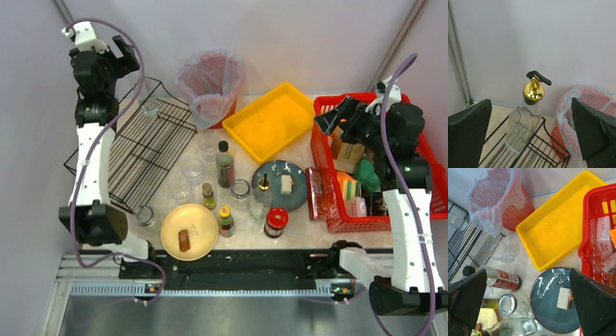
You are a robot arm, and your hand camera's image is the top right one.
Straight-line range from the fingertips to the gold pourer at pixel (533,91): 6 cm.
